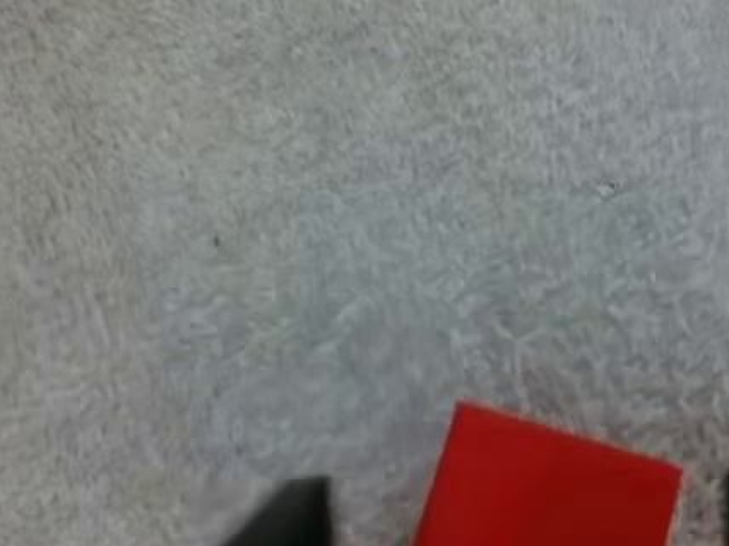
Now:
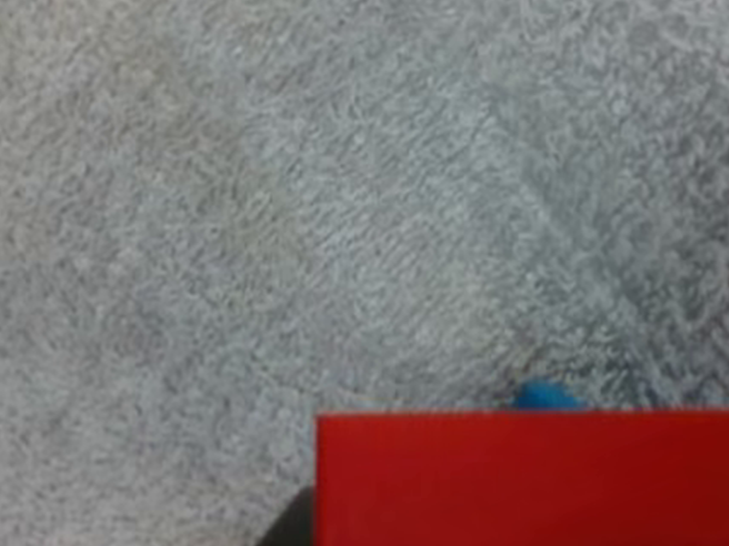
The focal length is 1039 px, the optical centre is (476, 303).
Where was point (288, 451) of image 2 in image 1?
out of view
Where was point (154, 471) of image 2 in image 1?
out of view
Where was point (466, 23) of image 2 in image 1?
hidden
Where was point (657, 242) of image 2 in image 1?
out of view
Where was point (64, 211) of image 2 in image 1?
[15, 533]
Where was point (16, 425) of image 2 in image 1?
out of view
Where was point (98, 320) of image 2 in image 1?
out of view
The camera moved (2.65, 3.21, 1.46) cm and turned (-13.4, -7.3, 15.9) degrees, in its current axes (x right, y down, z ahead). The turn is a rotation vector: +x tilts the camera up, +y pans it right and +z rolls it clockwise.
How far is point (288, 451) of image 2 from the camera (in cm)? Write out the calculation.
Same point in image 1: out of view, so can't triangulate
Depth by eye ≈ 19.3 cm
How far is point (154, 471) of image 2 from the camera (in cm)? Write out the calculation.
Same point in image 1: out of view, so can't triangulate
Depth by eye ≈ 19.6 cm
